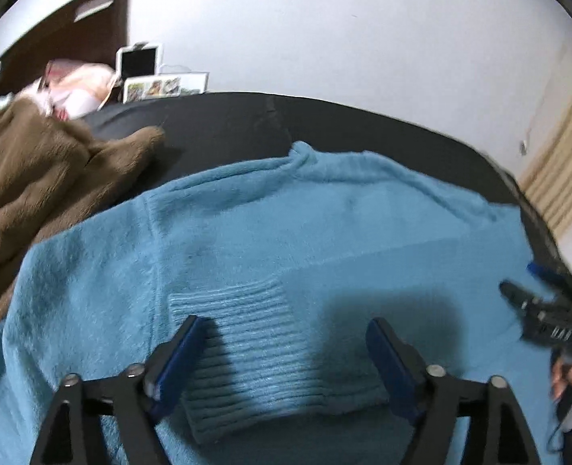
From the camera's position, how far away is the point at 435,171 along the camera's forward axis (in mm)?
315

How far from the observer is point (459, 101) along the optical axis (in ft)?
2.31

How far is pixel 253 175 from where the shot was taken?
187 millimetres

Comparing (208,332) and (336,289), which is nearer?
(208,332)

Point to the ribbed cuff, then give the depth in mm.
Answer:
[258,358], 111 mm

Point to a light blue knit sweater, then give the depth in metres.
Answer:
(291,229), 0.170 metres

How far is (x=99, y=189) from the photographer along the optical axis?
0.15 m

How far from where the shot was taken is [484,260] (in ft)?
0.62

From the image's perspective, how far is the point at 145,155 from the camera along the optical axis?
18.5 centimetres

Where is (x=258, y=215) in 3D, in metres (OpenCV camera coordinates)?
(-0.019, -0.012, 0.175)

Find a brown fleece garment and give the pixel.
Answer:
[29,189]

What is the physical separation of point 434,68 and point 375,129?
0.67 meters

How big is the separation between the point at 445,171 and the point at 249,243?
33.9 cm

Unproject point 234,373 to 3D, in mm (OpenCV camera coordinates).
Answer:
(-25, 67, 104)

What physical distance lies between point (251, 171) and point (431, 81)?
92.6 centimetres

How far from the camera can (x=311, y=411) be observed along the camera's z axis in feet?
0.32

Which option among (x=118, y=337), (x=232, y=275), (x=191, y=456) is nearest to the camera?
(x=191, y=456)

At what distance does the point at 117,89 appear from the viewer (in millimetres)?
640

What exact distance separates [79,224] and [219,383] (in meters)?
0.14

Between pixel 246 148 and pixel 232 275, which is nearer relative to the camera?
pixel 232 275
